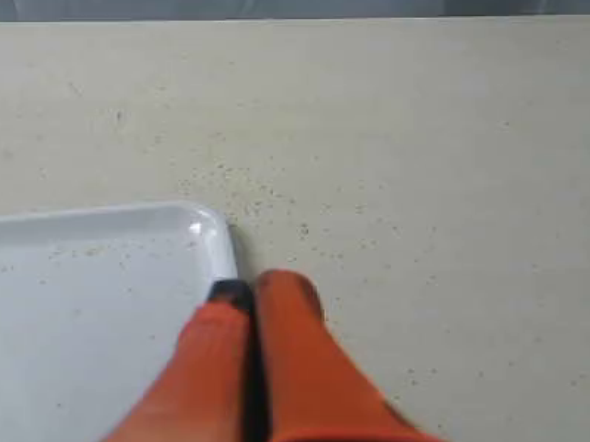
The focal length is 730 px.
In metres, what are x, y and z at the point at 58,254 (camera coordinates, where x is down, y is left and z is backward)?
(0.019, 0.132, -0.402)

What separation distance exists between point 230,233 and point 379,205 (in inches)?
3.73

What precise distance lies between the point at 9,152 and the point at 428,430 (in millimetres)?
322

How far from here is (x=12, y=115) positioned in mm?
519

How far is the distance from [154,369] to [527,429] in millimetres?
166

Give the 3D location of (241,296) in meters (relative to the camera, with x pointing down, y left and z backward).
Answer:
(0.011, 0.008, -0.110)

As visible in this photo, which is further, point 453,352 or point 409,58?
point 409,58

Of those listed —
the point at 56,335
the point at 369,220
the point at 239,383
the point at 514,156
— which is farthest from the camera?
the point at 514,156

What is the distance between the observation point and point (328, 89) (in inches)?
22.33

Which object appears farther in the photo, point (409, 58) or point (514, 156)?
point (409, 58)

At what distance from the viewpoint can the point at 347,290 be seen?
0.393m

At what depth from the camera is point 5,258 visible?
0.397 m

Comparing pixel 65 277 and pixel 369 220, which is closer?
pixel 65 277

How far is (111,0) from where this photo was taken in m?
0.760

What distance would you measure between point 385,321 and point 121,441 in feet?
1.013

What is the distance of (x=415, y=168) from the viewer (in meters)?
0.484

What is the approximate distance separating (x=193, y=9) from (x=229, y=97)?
0.883 feet

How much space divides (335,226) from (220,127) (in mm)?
133

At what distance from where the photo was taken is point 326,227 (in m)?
0.432

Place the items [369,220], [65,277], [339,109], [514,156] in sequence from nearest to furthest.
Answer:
[65,277], [369,220], [514,156], [339,109]

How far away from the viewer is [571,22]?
68.2 centimetres

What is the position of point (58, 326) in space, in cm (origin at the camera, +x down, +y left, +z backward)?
(5.2, 11.7, -36.2)

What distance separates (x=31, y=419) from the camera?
1.054ft
